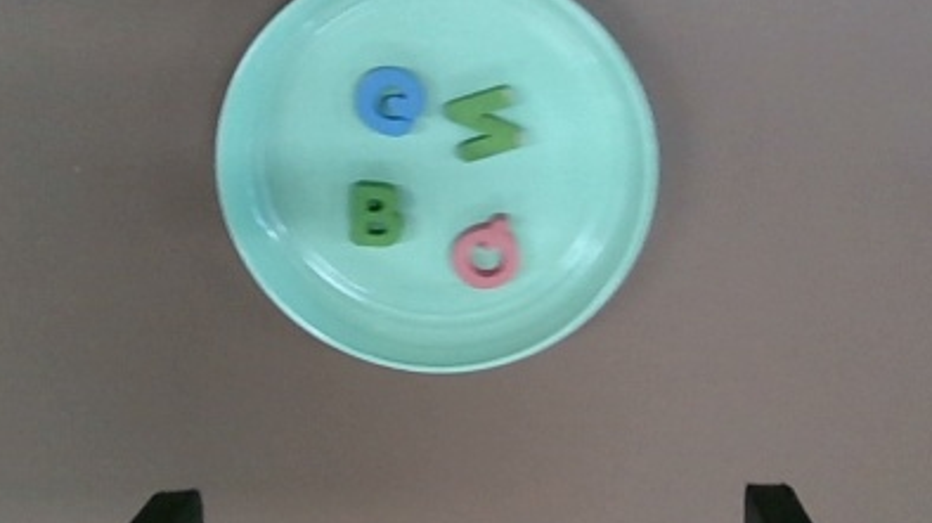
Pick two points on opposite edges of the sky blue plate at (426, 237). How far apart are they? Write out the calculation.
Physical size ≈ 19.8 cm
Edges: (216, 163), (656, 163)
Apparent size = 656 - 216 = 440 px
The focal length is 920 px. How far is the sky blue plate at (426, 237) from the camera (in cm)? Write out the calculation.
Depth = focal length × physical size / apparent size = 920 × 19.8 / 440 = 41.4 cm
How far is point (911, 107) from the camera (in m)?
0.434
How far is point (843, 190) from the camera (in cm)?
44.5
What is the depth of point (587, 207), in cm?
43.7
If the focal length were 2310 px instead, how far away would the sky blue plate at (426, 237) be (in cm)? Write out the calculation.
Depth = focal length × physical size / apparent size = 2310 × 19.8 / 440 = 104.0 cm
